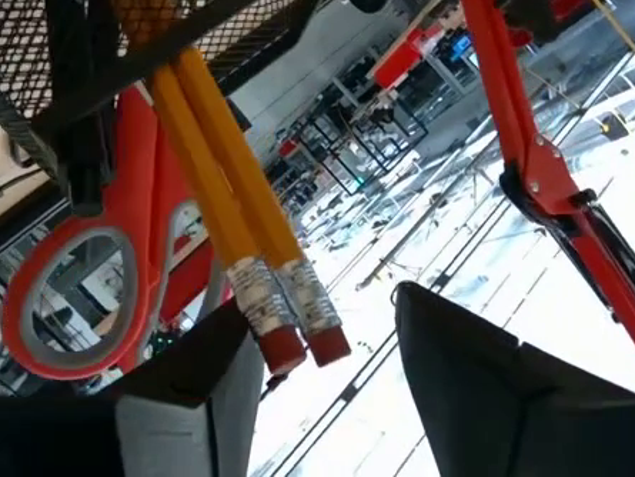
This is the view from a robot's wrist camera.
* **gripper advance to level with the scissors seen at <134, 220> (m):** 0.026
* **Vertical fingertip aim correction toward the scissors seen at <134, 220> (wrist cam):** up
* **the scissors seen at <134, 220> lateral position vs fingertips (m; count right as positive):** -0.053
